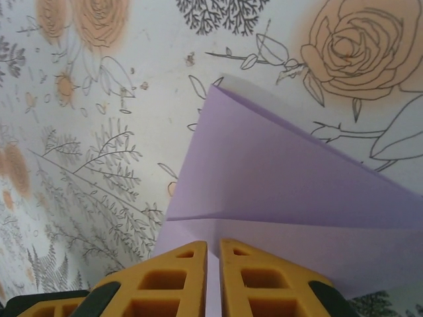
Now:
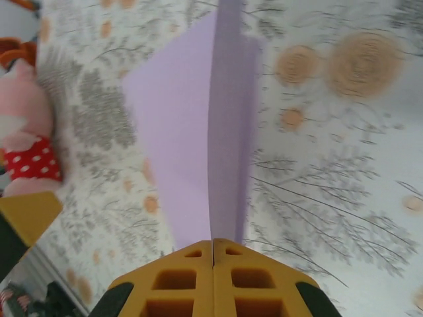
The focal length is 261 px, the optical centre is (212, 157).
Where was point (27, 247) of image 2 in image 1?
moved
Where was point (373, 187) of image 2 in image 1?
[140, 171]
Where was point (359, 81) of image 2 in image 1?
[102, 24]
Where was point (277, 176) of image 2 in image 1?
[72, 162]
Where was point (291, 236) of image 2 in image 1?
[98, 232]
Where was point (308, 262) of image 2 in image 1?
[116, 262]
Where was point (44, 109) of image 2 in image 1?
out of view
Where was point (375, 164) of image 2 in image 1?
[137, 141]
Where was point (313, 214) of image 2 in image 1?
[106, 208]
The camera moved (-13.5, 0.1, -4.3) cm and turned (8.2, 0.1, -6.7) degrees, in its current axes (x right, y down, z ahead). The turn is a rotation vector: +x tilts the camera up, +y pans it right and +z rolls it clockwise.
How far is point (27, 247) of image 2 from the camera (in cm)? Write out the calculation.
Match in image 1: it moved, so can't triangulate
Depth by eye ≈ 16.0 cm
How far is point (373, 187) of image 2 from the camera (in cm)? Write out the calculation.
Match in image 1: (140, 171)
Lens distortion: small
Corrected for the turn = (140, 171) rotated by (-8.2, -0.1, 6.7) degrees = (135, 200)
Parallax in x = 135 − 373 = -238 px
Pixels from centre = 135 − 212 = -77 px
Depth = (focal length × move right − pixels from centre × move ahead) / parallax = (261 × (-13.5) − (-77) × (-4.3)) / (-238) = (-3523.5 − 331.1) / (-238) = -3854.6 / (-238) = 16.2 cm
